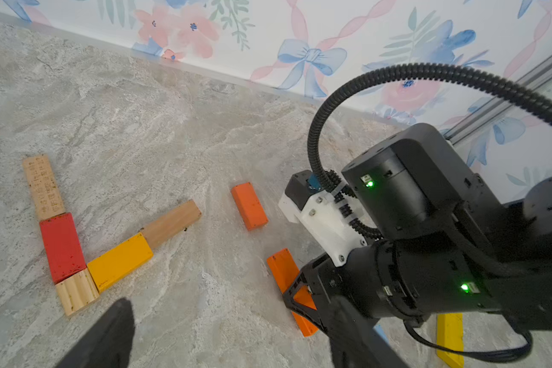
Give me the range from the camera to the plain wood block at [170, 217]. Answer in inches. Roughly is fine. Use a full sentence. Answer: Along the camera's viewing axis, the plain wood block at [170, 217] is 14 in out.
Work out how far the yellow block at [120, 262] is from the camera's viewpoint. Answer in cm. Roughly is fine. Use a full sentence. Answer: Measured from the camera, the yellow block at [120, 262] is 30 cm away.
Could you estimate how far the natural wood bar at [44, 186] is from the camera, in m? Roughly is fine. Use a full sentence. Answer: The natural wood bar at [44, 186] has a depth from the camera of 0.31 m.
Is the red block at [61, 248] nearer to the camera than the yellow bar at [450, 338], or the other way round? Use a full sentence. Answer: The nearer to the camera, of the yellow bar at [450, 338] and the red block at [61, 248], is the red block.
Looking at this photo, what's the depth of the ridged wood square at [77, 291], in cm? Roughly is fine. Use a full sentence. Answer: The distance from the camera to the ridged wood square at [77, 291] is 27 cm.
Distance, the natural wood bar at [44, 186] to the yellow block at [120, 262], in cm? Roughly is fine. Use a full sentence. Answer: The yellow block at [120, 262] lies at a distance from the natural wood bar at [44, 186] of about 11 cm.
